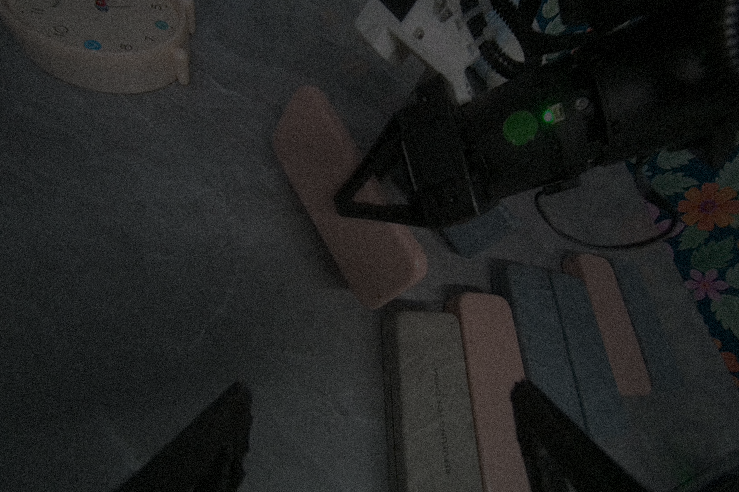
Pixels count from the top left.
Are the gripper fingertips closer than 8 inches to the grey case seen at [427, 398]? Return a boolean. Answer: true
